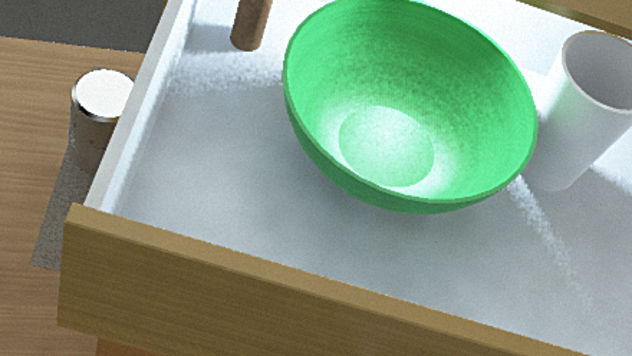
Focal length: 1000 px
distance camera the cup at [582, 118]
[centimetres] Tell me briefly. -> I'd say 60.9 cm.
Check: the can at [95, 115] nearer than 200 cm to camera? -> yep
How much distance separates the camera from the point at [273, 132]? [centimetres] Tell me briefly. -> Depth: 65.1 cm.
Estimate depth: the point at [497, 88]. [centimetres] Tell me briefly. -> The depth is 66.4 cm.
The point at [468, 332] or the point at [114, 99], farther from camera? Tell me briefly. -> The point at [114, 99] is deeper.
